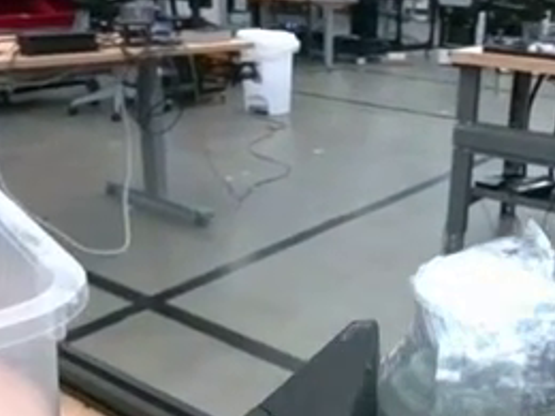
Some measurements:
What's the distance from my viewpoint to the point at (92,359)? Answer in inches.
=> 18.8 inches
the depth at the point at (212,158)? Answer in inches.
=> 156.6 inches
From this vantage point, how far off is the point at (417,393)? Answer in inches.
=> 3.4 inches
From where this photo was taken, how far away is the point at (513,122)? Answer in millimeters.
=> 2934 millimeters
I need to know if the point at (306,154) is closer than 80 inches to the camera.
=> no
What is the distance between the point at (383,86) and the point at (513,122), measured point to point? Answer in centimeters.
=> 324.6 centimeters
